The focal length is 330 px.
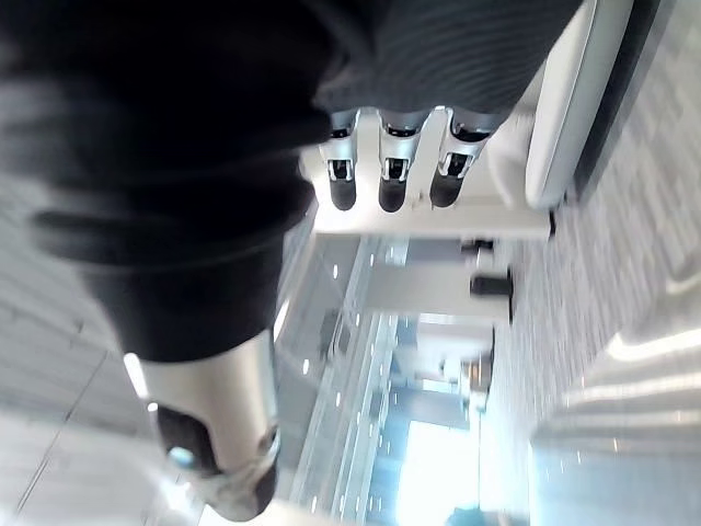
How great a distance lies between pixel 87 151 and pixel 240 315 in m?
0.038

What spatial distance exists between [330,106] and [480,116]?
49 mm

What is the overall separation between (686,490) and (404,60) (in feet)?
1.351

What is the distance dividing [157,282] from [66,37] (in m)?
0.037

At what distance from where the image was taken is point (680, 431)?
0.284 m

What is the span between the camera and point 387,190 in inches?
7.57

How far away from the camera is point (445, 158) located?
14.8 centimetres

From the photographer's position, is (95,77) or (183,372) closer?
(95,77)

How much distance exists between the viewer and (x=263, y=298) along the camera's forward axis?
71mm

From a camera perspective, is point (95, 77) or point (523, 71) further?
point (523, 71)

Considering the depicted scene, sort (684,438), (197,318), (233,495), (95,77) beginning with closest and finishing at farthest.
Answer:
(95,77)
(197,318)
(233,495)
(684,438)

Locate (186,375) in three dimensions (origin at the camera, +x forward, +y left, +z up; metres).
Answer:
(0.072, 0.034, -0.022)

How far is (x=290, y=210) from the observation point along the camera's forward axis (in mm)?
63

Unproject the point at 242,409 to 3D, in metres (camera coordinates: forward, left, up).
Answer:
(0.081, 0.024, -0.033)

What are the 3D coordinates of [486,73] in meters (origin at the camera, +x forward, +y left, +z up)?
(0.069, -0.030, 0.042)

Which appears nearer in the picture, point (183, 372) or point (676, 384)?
point (183, 372)

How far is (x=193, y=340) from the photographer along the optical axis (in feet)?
0.226

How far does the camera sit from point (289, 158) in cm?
6.1

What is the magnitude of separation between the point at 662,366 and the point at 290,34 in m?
0.444

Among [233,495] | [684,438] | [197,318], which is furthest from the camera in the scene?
[684,438]

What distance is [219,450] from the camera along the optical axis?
3.22 inches

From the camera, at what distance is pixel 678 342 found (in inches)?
11.78

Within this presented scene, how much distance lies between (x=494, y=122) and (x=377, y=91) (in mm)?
44
